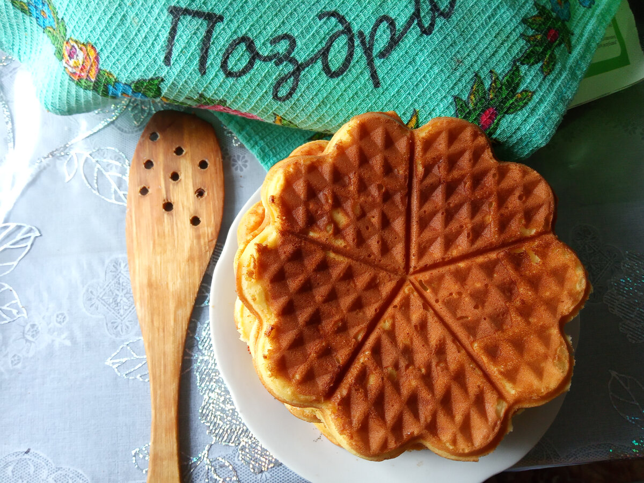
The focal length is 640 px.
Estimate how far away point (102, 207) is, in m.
0.455
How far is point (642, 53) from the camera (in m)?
0.438
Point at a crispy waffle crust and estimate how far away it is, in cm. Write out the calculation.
Position in the image: (408, 287)
Endpoints: (268, 172), (544, 401)
Apparent size = sqrt((544 - 268)^2 + (401 - 172)^2) = 359 px
Real size ≈ 20.0 cm
Depth = focal length * real size / apparent size = 640 * 20.0 / 359 = 35.7 cm
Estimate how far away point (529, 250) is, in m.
0.364
